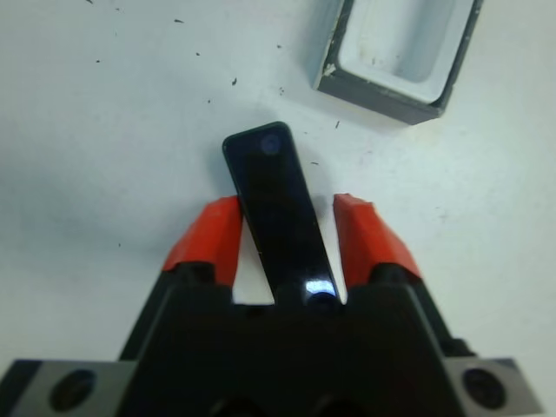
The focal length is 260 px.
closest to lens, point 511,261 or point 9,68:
point 9,68
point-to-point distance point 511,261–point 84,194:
207 mm
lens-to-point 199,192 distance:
113 mm
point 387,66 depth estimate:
108 mm
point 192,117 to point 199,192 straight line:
31 mm
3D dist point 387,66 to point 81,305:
172 mm
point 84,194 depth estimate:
109 mm
